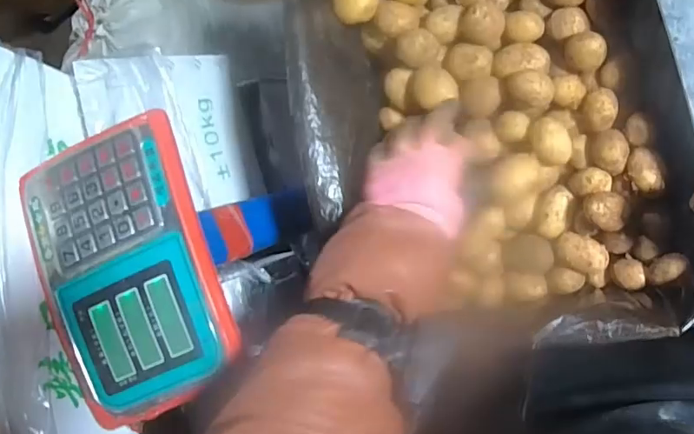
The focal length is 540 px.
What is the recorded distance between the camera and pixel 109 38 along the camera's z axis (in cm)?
85.9

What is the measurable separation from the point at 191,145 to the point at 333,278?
343mm

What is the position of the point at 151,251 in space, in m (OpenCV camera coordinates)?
(-0.169, 0.023, 0.436)

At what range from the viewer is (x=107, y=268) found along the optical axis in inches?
17.15

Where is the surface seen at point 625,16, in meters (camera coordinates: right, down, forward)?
(0.271, -0.220, 0.474)

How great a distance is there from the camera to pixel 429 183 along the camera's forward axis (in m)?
0.474

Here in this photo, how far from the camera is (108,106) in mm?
546

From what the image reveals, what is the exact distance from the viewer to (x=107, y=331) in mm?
432

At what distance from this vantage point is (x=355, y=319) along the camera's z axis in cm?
38.1

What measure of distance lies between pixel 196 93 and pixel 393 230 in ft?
1.337

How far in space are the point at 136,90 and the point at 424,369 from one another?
45.7 centimetres

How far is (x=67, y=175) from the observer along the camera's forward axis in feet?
1.421

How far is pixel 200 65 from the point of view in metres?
0.712

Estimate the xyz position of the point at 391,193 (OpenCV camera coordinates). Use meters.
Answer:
(0.040, -0.021, 0.479)

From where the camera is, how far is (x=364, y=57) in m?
0.578
